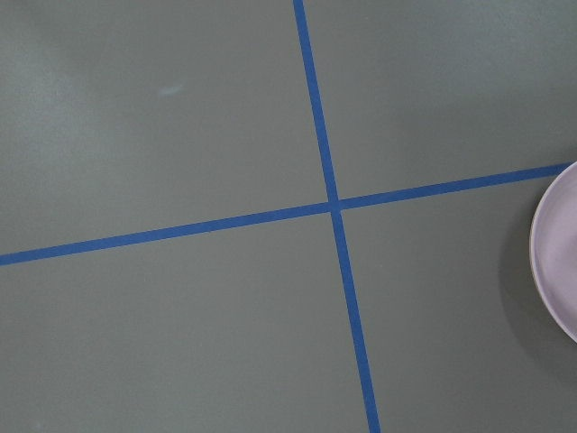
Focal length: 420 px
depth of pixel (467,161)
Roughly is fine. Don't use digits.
Forty-one centimetres.
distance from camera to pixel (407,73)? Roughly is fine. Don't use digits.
Forty-two centimetres.
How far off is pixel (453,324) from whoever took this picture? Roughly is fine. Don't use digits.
Thirty-nine centimetres.
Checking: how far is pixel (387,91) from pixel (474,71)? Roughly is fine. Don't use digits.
Nine centimetres.
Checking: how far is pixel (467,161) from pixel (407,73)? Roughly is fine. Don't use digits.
Eleven centimetres.
